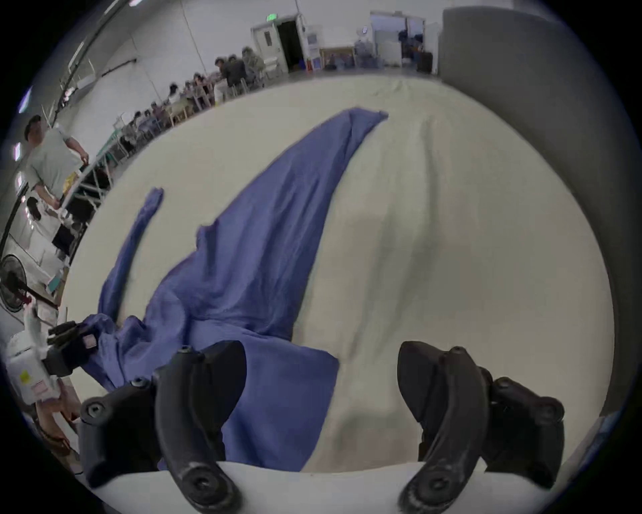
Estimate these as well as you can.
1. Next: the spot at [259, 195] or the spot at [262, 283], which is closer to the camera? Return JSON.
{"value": "spot at [262, 283]"}
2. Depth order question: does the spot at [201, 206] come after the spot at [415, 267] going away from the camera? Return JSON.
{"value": true}
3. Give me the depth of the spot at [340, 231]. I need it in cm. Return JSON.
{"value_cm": 18.8}
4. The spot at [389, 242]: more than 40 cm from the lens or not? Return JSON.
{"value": false}
